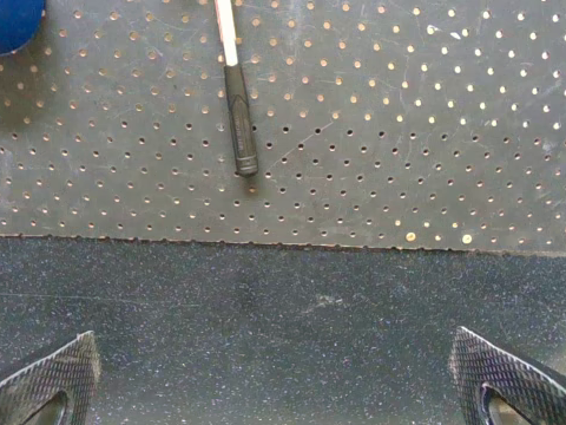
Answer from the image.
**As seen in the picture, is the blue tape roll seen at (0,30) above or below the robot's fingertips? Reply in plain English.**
The blue tape roll seen at (0,30) appears above the robot's fingertips in the picture.

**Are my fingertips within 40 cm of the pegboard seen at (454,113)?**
yes

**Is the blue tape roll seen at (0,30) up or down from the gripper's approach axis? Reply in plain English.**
In gripper coordinates, pointing straight at the blue tape roll seen at (0,30) requires the gripper to move up.

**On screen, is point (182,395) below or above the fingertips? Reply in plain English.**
In the picture, point (182,395) is below the fingertips.

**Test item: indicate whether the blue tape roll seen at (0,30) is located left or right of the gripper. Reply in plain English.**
The side of the gripper that the blue tape roll seen at (0,30) is on is the left.

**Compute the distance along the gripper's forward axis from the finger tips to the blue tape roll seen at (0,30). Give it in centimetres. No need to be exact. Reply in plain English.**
Depth-wise, along the approach, the blue tape roll seen at (0,30) lies in front of the fingers by 20 cm.

